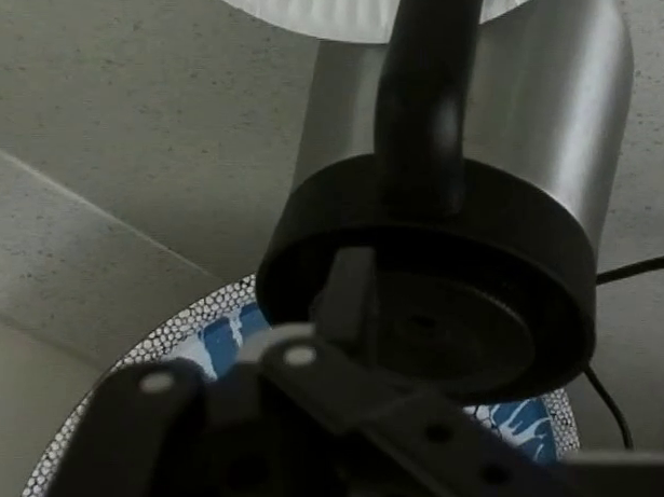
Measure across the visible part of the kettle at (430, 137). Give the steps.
Physical size ≈ 13.2 cm
Edges: (307, 104), (612, 186)
Apparent size = √((612 - 307)² + (186 - 104)²) = 316 px
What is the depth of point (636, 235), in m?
0.517
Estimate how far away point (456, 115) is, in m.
0.245
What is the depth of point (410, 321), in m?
0.286
